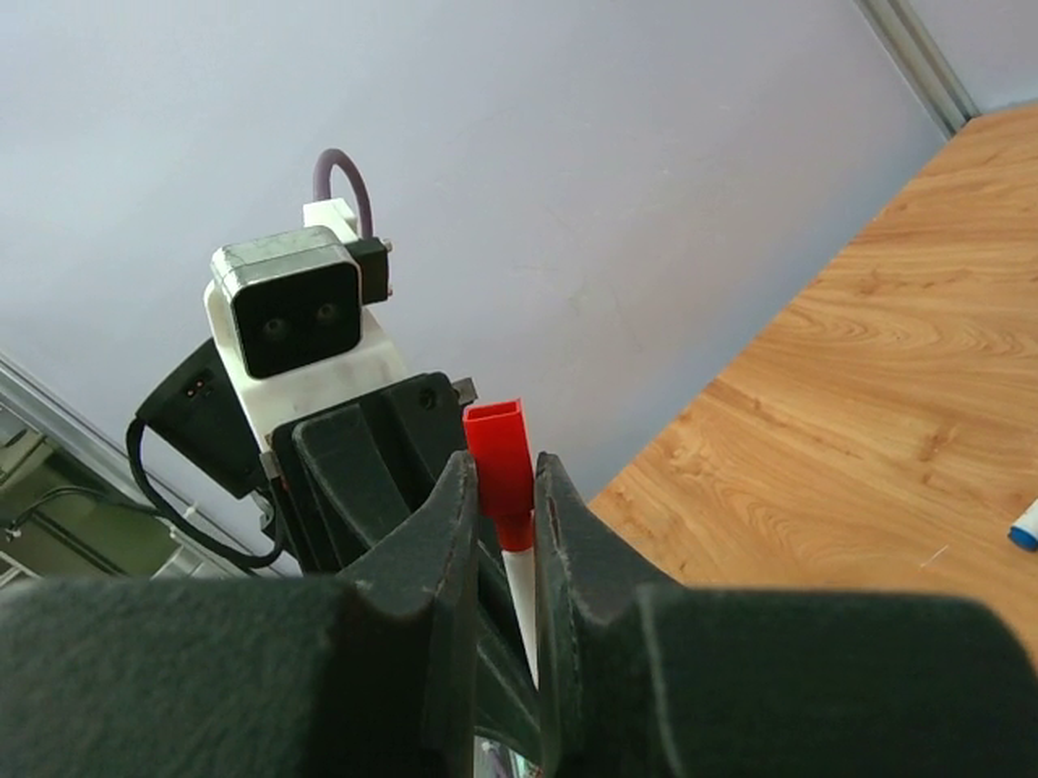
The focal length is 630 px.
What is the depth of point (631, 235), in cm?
77.3
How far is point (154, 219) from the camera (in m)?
0.675
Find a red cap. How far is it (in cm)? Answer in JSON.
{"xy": [495, 428], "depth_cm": 13.6}
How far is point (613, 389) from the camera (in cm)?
81.0
